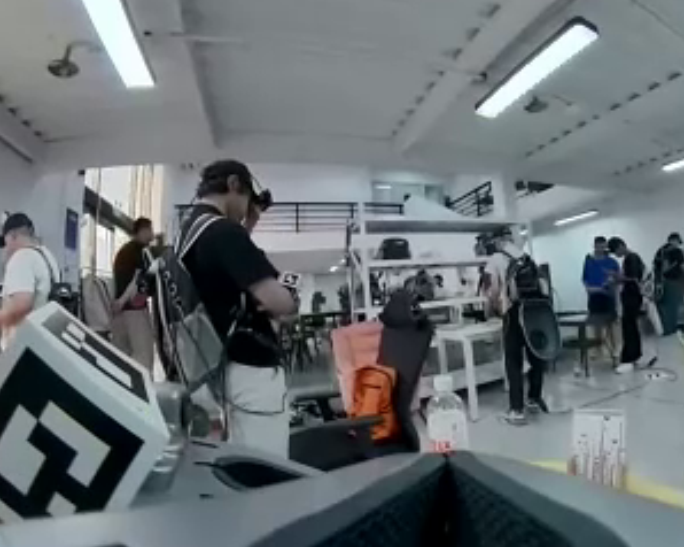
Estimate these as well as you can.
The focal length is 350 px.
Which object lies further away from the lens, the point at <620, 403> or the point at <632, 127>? The point at <632, 127>
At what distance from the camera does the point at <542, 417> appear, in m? 2.27m
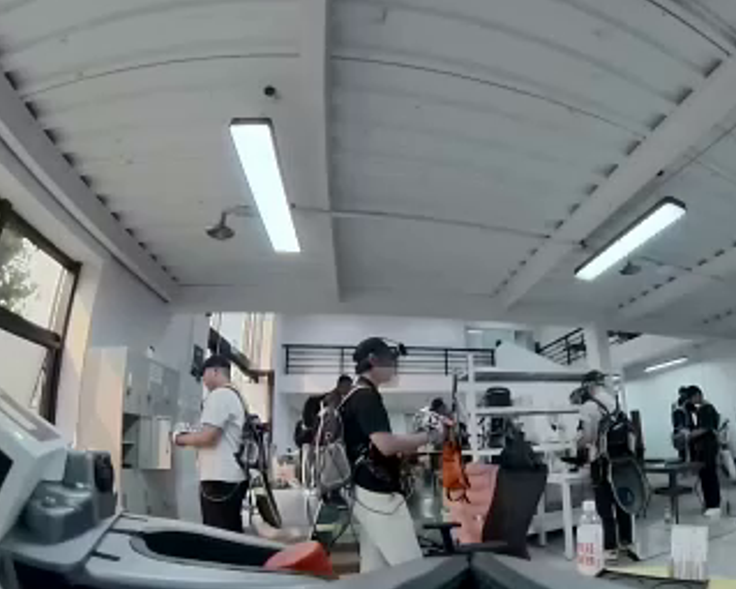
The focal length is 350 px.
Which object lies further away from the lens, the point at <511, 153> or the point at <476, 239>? The point at <476, 239>
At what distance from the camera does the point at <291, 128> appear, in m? 2.11m
